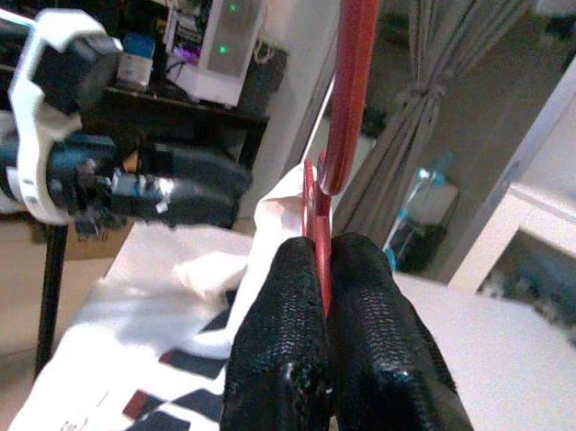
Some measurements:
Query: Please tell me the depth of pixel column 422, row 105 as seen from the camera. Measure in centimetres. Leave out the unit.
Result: 121.7
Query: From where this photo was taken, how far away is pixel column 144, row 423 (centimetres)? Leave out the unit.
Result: 24.5
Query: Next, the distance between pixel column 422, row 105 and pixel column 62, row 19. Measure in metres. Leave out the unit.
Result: 1.210
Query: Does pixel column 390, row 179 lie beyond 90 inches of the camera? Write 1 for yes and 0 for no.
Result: 0
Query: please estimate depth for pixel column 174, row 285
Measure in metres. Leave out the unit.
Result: 0.382
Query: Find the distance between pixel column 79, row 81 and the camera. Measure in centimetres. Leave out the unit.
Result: 18.2
